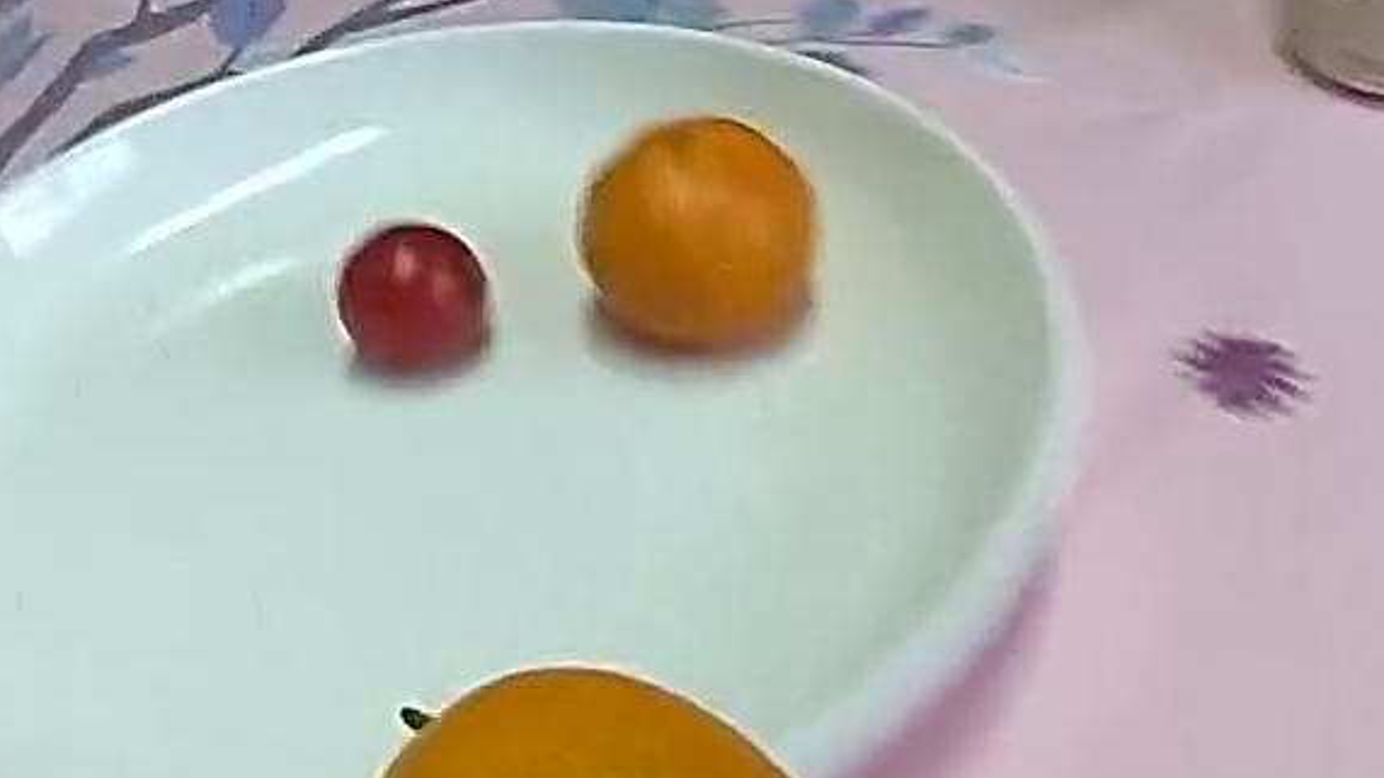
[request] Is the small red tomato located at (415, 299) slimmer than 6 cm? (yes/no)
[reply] yes
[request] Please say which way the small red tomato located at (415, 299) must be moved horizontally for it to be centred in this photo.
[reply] right
